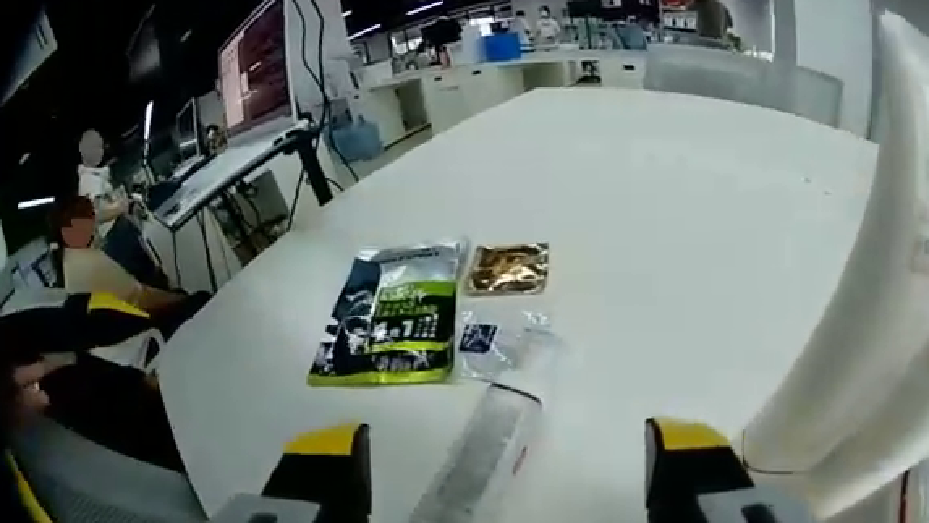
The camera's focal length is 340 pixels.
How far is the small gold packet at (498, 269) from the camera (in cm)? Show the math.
Actual size ≈ 6.5 cm
Edges: (467, 270), (547, 268)
Apparent size = √((547 − 467)² + (270 − 268)²) = 80 px
Depth = focal length × actual size ÷ apparent size = 340 × 6.5 ÷ 80 = 27.6 cm
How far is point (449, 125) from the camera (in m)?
2.759
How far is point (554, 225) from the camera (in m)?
0.315
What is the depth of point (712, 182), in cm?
34.6
